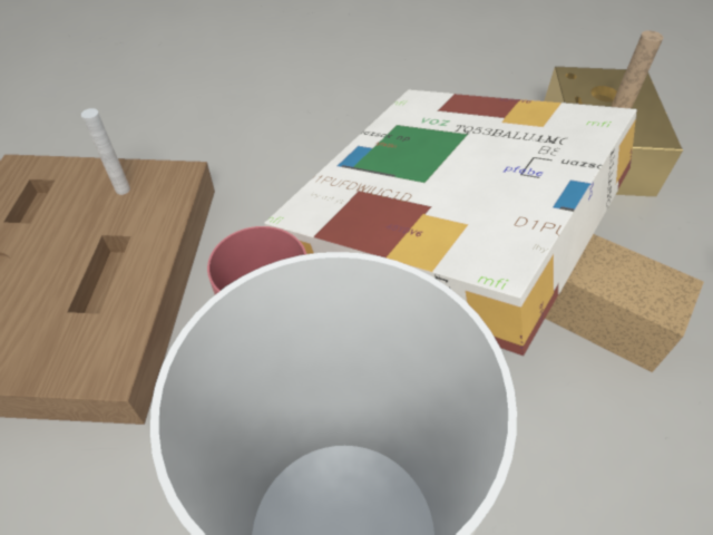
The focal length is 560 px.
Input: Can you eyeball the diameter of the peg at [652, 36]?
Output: 13 mm
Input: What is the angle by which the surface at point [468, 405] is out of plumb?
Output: 0 degrees
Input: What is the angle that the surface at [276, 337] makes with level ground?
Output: 90 degrees
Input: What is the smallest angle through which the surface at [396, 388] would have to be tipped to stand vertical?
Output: 1 degree
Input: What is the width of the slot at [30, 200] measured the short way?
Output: 18 mm
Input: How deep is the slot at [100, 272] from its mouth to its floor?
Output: 16 mm
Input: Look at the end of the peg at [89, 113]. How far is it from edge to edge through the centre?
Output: 9 mm
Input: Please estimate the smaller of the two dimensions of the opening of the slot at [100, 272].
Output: 19 mm
